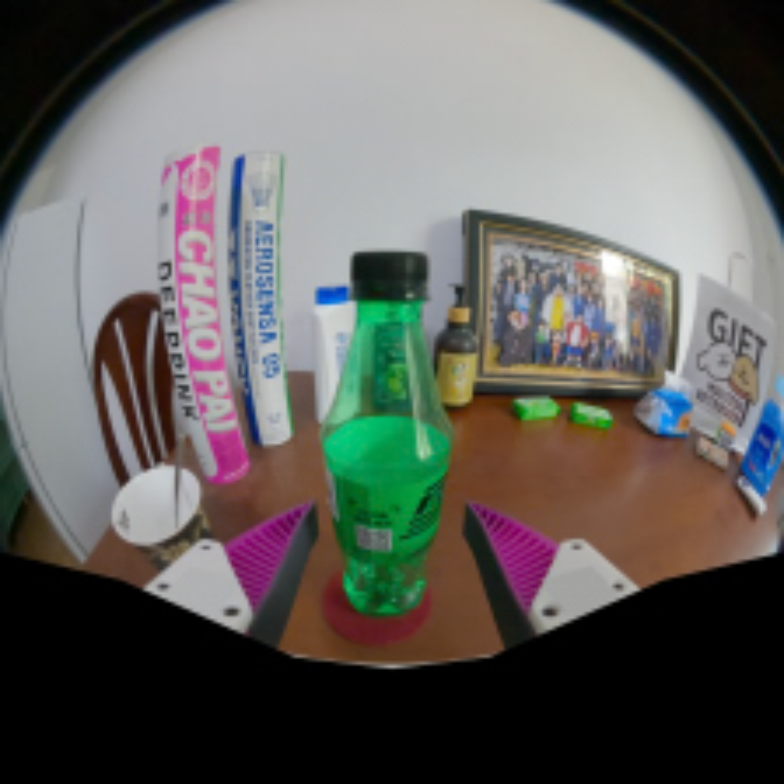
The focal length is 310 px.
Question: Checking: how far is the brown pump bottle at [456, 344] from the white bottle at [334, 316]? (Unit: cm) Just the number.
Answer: 19.5

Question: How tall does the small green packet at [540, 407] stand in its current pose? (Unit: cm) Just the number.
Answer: 2.4

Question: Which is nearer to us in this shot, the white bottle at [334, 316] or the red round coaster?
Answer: red round coaster

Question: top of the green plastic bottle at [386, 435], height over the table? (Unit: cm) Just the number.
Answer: 24.7

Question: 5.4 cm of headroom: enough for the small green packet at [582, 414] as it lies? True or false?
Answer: True

